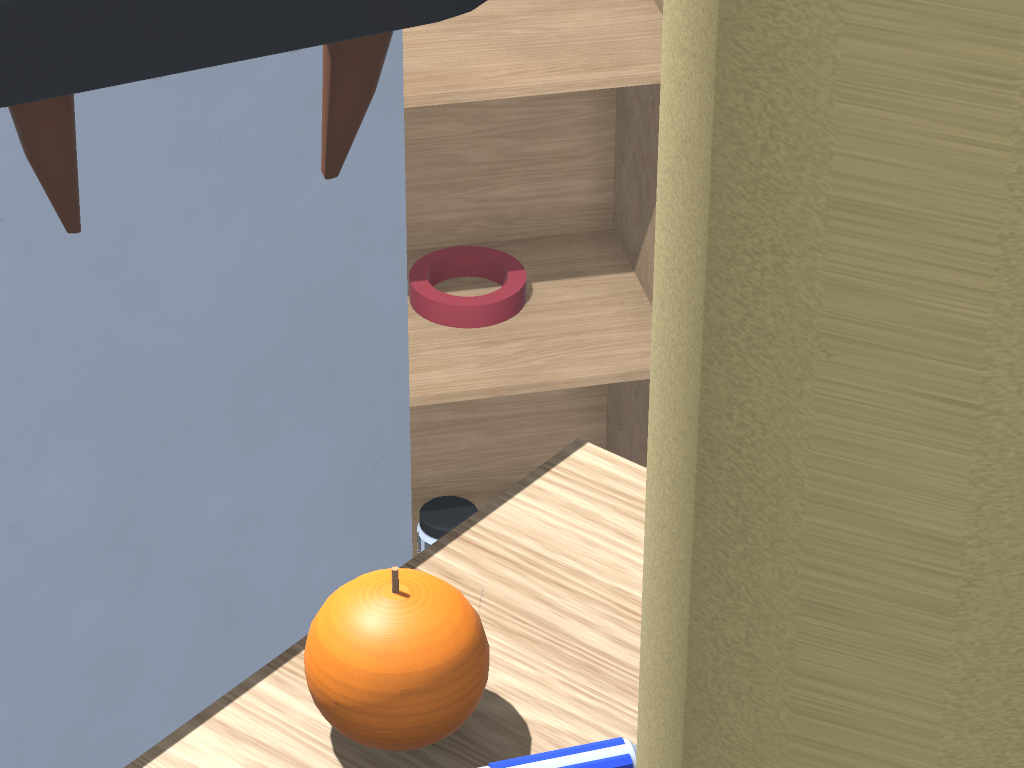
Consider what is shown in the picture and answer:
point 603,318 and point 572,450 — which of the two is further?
point 603,318

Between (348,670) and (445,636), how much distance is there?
0.117 ft

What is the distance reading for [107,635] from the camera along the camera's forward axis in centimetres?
107.3

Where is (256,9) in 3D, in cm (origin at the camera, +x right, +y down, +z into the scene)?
(-6.0, -8.7, 61.1)

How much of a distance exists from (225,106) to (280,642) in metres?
0.274

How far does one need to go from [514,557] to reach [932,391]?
762 mm

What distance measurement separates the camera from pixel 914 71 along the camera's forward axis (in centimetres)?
26.4

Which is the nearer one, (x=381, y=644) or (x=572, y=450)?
(x=381, y=644)

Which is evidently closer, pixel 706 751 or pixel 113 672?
pixel 706 751

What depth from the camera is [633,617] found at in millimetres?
1008

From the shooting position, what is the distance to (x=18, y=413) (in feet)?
3.224

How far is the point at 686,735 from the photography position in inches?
13.05

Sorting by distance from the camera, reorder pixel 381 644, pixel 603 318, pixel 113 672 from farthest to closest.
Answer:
pixel 603 318 → pixel 113 672 → pixel 381 644

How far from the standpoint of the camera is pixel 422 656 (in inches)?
35.71

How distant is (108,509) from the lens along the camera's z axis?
41.14 inches

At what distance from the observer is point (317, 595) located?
1.186m

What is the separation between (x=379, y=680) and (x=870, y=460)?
0.629 metres

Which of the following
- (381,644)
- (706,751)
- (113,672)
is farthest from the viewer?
(113,672)

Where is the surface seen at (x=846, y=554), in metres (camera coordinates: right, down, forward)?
(0.038, 0.019, 0.298)

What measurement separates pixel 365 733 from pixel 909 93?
2.218 feet

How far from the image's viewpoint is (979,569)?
0.293 m

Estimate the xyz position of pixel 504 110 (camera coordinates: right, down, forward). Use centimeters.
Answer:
(-0.7, -25.6, 245.5)

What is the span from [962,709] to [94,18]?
34.8cm
